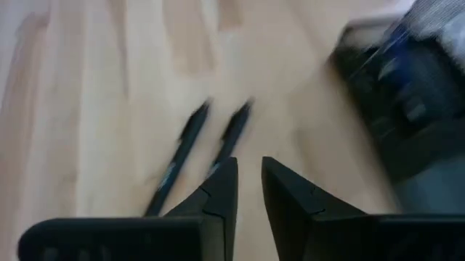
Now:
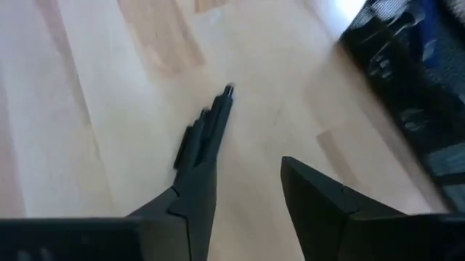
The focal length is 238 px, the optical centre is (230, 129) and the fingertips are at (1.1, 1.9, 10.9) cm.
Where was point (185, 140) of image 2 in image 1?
[188, 124]
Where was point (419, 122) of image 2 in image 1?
[383, 130]
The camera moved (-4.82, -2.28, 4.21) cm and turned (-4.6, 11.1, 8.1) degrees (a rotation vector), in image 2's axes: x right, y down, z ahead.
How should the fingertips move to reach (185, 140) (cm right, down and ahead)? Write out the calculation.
Match in image 1: (188, 124)
Lens distortion: small
With the camera's turn undone = (188, 124) rotated by (4.6, -11.1, -8.1) degrees = (136, 114)
Shift in x = 136 - 185 = -49 px
Pixels from centre = 136 - 230 = -94 px
Depth = (focal length × move right - pixels from centre × move ahead) / shift = (238 × (-4.82) - (-94) × 4.21) / (-49) = (-1147.16 - (-395.74)) / (-49) = -751.42 / (-49) = 15.3 cm
Right of the camera = (x - centre x) × depth / focal length = (185 - 230) × 15.3 / 238 = -2.9 cm
Down from the camera = (y - centre y) × depth / focal length = (140 - 129) × 15.3 / 238 = 0.7 cm
Offset = (right, down, depth) - fingertips = (-2.9, 0.7, 15.3) - (1.1, 1.9, 10.9) = (-4.0, -1.2, 4.4) cm
Between the fingers? no
